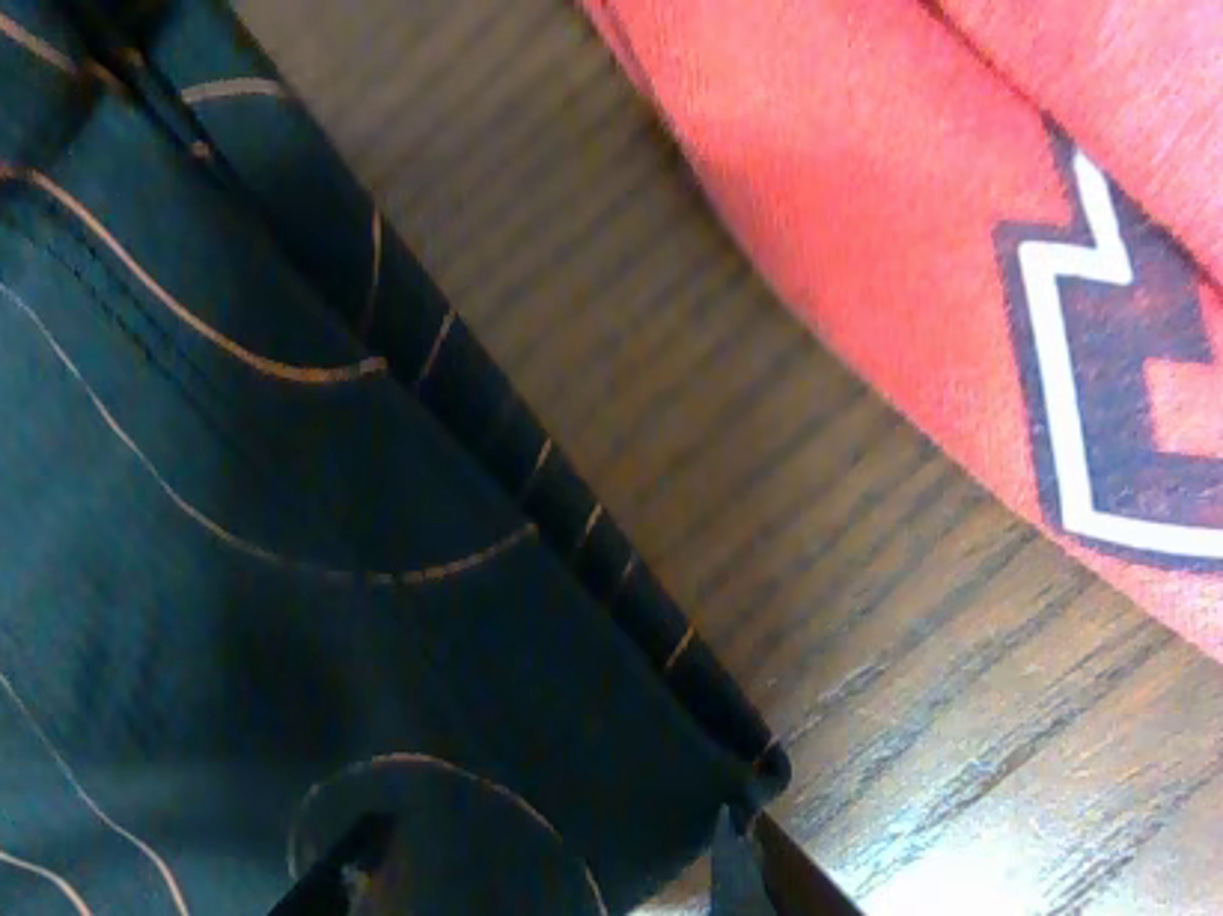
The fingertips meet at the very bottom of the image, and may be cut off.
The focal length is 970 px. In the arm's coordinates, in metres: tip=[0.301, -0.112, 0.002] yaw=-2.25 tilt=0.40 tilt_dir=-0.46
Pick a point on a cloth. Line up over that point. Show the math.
Cloth: at (1129, 221)
Where the gripper would land: (563, 835)
Error right in the image: about 0.054 m
Error up in the image: about 0.065 m
Image right, in the arm's axes = (cos(yaw), sin(yaw)) = (cos(-2.25), sin(-2.25)) = (-0.628, -0.778)
Image up, in the arm's axes = (-sin(yaw), cos(yaw)) = (0.778, -0.628)
Move = error right * image right + error up * image up = 0.054 * (-0.628, -0.778) + 0.065 * (0.778, -0.628) = (0.017, -0.083) m
Target = tip + move = (0.301, -0.112) + (0.017, -0.083) = (0.318, -0.195) m
Length of the move = sqrt(0.017^2 + (-0.083)^2) = 0.085 m
Lined up before moving (within 0.02 m)? 0.085 >= 0.02, so no
